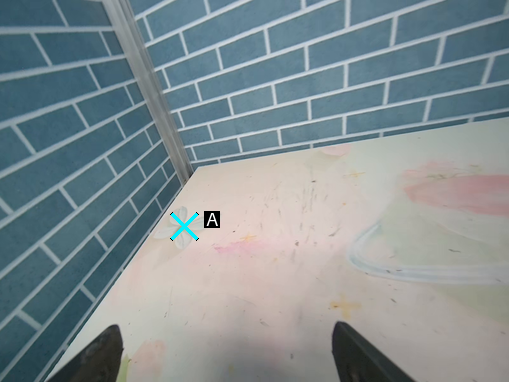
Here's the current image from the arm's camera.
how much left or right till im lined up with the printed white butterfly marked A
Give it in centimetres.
6.5 cm left
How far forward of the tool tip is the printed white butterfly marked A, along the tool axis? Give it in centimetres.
25.5 cm
